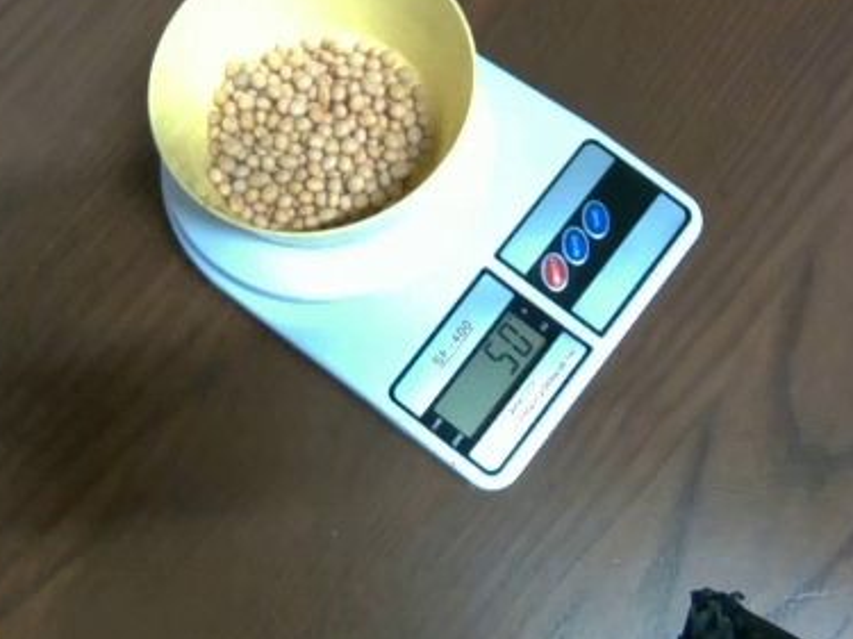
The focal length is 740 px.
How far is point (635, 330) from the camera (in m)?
0.314
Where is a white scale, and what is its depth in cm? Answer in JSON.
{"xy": [462, 314], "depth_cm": 30.3}
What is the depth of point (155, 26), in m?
0.374
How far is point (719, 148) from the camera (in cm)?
32.7
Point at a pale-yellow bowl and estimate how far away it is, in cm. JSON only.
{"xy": [246, 12], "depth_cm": 29.1}
